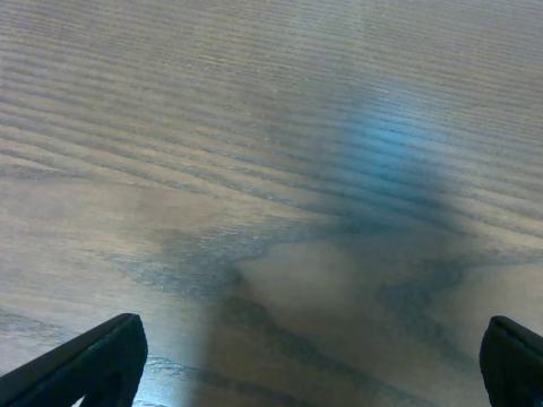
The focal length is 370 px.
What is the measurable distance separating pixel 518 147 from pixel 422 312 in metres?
0.106

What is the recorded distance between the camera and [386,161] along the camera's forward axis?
0.594 feet

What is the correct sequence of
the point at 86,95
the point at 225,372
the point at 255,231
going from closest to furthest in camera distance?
the point at 225,372
the point at 255,231
the point at 86,95

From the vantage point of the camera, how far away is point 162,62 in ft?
0.670

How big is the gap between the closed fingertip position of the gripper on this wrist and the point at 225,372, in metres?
0.069

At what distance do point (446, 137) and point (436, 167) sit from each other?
0.020m

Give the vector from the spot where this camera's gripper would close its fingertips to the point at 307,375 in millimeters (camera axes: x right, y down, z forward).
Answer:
(5, 36, 52)

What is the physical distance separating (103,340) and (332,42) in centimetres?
19.0

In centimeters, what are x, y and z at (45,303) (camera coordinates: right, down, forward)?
(-9.2, 4.1, 16.0)

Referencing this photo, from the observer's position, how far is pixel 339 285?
16.0 centimetres

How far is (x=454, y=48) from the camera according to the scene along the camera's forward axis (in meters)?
0.207

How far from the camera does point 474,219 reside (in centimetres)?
16.9

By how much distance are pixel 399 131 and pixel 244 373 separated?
0.137 m

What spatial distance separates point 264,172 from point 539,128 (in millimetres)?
153

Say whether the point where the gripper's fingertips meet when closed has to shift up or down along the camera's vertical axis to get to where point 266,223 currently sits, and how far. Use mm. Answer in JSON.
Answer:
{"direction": "up", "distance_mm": 25}

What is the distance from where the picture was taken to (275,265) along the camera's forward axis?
164 mm

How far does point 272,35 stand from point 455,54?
4.25 inches

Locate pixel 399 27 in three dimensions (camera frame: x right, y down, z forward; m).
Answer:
(0.077, -0.106, 0.213)

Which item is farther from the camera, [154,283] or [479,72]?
[479,72]

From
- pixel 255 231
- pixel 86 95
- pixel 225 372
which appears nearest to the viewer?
pixel 225 372

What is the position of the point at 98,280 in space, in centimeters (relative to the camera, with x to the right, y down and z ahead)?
(-7.2, 3.3, 16.3)

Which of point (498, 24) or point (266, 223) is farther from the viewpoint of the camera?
point (498, 24)

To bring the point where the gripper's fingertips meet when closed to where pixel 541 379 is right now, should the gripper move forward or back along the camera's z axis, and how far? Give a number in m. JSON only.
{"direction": "back", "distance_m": 0.029}

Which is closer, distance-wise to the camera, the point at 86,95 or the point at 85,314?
the point at 85,314

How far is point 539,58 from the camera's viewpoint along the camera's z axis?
20.4cm

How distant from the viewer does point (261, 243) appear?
0.167m

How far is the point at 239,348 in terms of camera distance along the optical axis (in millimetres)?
152
